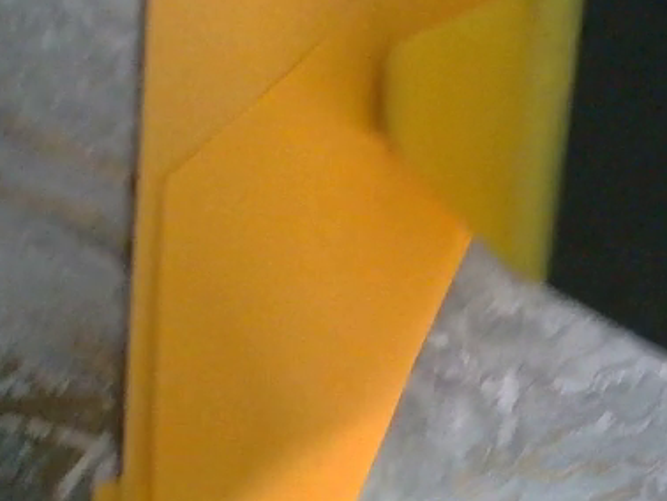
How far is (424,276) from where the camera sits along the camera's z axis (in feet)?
0.388

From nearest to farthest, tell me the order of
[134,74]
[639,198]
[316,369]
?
[639,198] → [134,74] → [316,369]

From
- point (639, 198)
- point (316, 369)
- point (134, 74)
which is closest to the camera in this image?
point (639, 198)

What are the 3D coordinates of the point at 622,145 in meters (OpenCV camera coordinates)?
(0.029, -0.011, 0.068)

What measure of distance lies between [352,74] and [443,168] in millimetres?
24

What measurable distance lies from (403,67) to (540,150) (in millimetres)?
29

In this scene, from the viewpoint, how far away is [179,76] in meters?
0.091

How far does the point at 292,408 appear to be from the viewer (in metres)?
0.109

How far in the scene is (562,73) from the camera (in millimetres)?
70

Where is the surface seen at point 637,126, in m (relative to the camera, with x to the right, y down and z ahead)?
(0.030, -0.012, 0.066)

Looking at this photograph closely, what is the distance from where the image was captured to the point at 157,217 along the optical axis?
0.093 m

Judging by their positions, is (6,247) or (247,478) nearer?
(6,247)

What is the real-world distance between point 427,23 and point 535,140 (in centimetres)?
4.3

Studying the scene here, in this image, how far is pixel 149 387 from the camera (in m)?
0.096

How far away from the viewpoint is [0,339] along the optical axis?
86 mm

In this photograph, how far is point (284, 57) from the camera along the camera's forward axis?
98 millimetres

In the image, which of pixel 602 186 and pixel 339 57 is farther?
pixel 339 57

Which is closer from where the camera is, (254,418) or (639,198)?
(639,198)

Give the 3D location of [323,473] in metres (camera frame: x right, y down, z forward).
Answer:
(-0.002, 0.037, 0.115)

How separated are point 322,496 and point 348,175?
0.176 ft

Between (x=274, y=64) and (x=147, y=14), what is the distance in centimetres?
1.8

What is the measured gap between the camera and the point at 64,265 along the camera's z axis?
0.089 meters

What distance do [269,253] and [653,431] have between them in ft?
0.397
